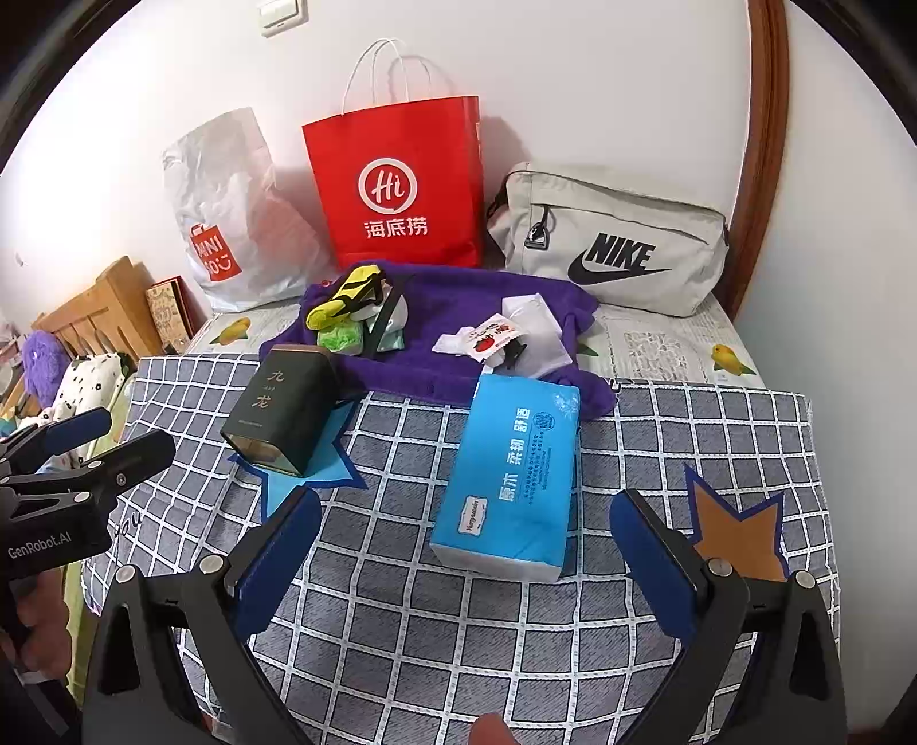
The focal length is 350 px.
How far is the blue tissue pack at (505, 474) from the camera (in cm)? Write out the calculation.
Actual span ≈ 8.8 cm
Endpoints: (454, 462), (575, 492)
Span in pixels = √((575 - 454)² + (492 - 462)²) = 125 px
Depth = focal length · actual span / span in pixels = 350 · 8.8 / 125 = 24.6 cm
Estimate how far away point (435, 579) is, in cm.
23.9
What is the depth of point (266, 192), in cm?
39.6
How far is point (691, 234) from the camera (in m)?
0.380
